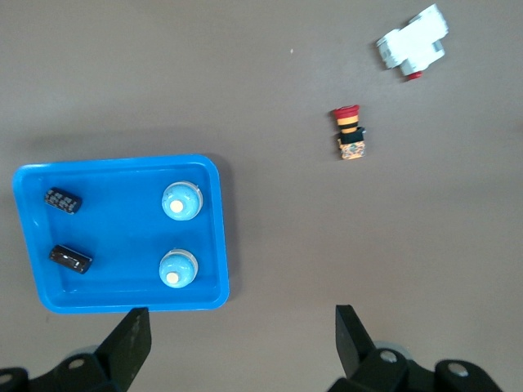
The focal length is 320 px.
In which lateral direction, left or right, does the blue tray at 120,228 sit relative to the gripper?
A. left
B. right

A

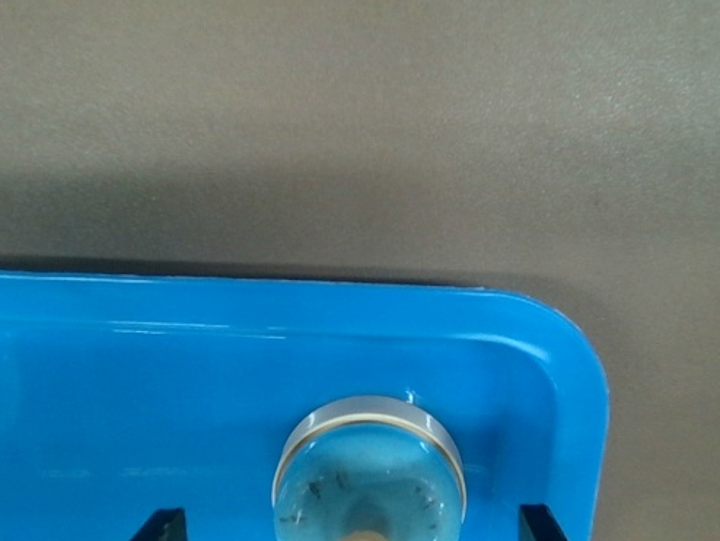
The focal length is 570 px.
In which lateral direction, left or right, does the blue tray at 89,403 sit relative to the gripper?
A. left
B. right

A

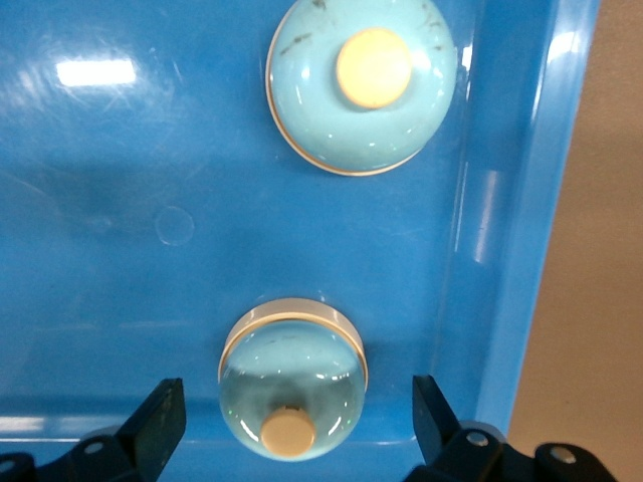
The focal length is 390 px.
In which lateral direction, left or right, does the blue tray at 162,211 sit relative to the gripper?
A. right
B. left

B

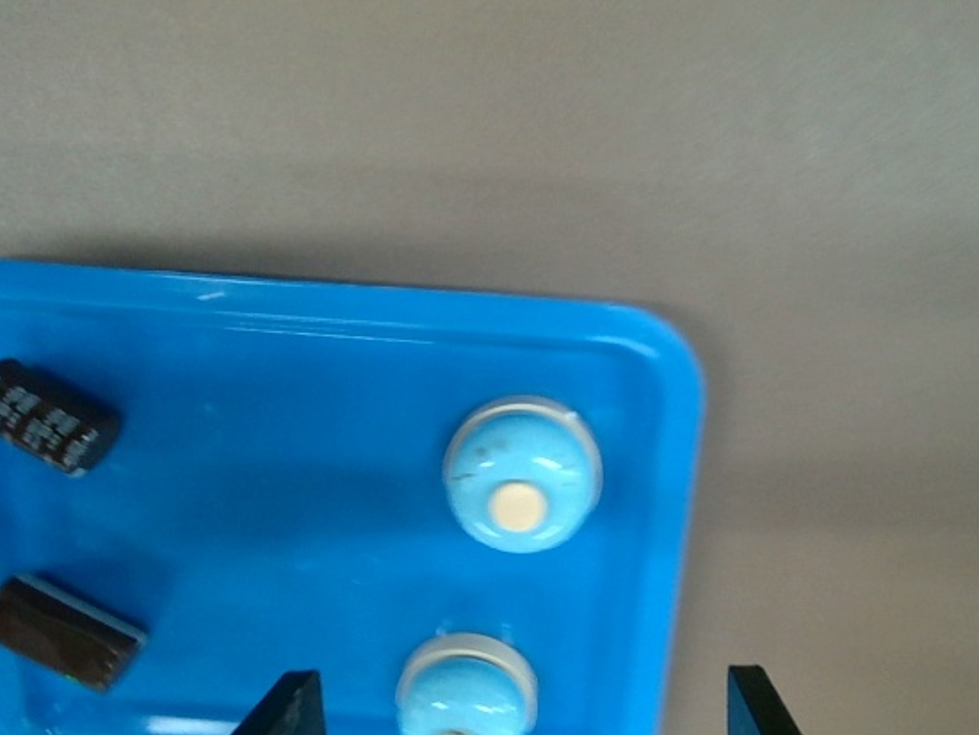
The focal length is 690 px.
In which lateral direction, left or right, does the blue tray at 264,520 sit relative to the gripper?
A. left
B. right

A

